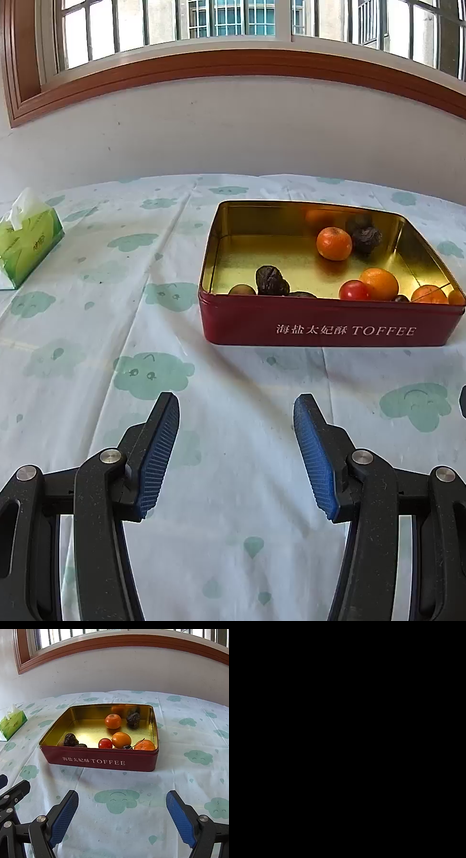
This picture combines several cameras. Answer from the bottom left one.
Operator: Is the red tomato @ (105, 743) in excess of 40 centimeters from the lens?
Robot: no
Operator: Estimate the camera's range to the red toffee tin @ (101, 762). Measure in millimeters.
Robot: 230
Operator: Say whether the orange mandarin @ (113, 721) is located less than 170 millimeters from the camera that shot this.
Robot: no
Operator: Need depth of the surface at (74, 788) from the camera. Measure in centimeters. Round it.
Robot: 21
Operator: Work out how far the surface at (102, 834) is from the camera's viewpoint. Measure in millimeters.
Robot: 150
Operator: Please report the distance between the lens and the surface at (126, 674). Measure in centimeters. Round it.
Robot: 61
